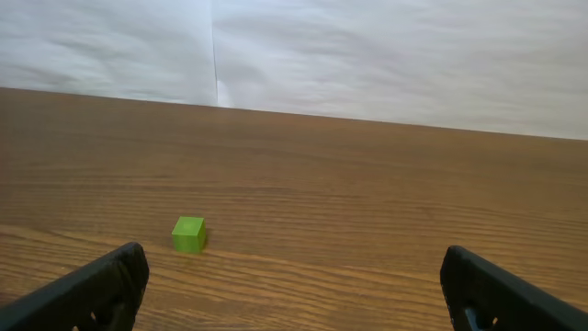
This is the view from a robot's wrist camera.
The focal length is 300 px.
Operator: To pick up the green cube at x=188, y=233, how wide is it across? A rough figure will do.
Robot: 34 mm
